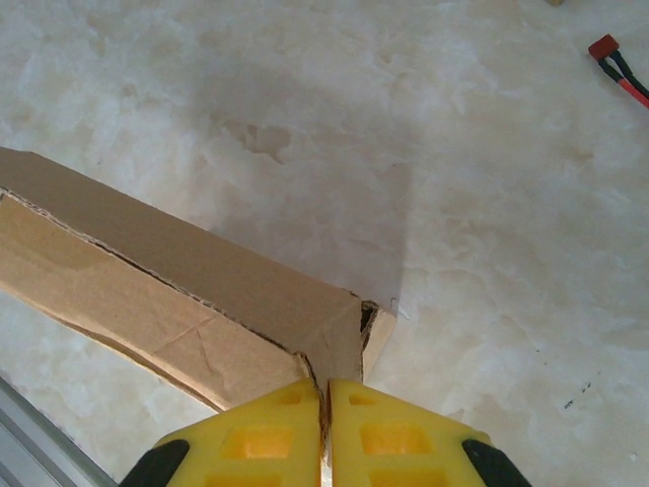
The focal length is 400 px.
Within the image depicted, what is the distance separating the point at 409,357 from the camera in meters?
0.258

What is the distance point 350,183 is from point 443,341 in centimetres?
12.6

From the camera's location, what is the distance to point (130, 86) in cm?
35.3

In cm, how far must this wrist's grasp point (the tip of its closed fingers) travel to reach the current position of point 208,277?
4.6

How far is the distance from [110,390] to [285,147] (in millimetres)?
230

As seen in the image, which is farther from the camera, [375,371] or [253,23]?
[253,23]

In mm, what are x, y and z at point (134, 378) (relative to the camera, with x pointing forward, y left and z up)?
(301, 145, -100)

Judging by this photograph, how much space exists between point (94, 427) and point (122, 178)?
0.656ft

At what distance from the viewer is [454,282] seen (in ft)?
0.853

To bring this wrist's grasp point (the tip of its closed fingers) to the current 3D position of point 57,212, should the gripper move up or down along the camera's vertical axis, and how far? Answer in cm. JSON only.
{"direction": "up", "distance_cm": 4.6}

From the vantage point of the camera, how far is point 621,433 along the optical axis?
0.737 feet

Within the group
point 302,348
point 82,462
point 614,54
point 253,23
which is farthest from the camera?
point 253,23

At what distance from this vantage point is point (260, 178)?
0.307 metres

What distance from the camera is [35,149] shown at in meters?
0.366

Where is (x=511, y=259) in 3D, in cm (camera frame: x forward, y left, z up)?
(25.4, -12.0, -0.7)

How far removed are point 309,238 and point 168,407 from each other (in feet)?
0.528

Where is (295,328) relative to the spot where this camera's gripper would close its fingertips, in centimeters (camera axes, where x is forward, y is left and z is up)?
(0.2, 0.8, 1.6)

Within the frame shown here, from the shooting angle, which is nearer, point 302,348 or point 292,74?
point 302,348

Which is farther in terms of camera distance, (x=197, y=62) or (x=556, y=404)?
(x=197, y=62)

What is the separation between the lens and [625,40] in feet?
0.859

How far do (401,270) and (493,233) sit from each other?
0.064 metres

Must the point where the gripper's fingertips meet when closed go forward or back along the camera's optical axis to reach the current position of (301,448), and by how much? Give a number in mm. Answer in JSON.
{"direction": "back", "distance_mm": 31}

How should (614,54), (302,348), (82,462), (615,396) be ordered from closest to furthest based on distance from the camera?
(302,348) < (615,396) < (614,54) < (82,462)

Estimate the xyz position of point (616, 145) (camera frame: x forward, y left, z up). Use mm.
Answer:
(252, -186, 65)

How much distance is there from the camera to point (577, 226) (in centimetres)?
24.9

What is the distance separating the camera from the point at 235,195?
0.309 meters

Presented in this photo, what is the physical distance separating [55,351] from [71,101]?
225mm
